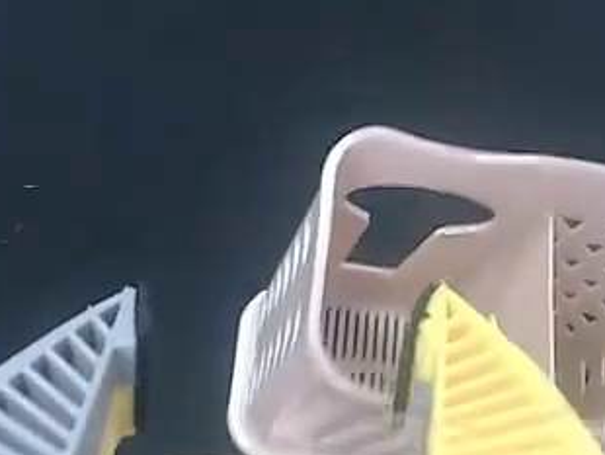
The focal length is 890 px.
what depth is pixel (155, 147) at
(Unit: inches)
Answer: It's roughly 17 inches from the lens.
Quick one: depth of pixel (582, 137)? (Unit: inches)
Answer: Its depth is about 18 inches.
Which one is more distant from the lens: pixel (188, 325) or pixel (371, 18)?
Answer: Pixel (371, 18).
